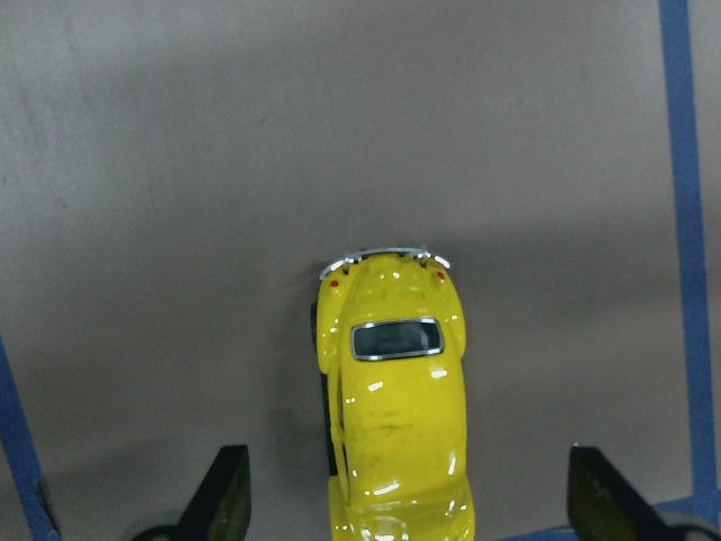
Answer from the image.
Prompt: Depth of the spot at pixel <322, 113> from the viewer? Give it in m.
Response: Roughly 0.168 metres from the viewpoint.

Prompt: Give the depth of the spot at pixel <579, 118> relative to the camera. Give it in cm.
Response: Estimated at 17.5 centimetres.

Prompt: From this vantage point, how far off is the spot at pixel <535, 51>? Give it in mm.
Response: Depth: 170 millimetres.

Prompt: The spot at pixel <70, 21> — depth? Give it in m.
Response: About 0.158 metres.

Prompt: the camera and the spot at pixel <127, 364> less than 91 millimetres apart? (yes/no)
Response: no

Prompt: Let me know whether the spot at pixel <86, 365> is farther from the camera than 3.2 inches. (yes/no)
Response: yes

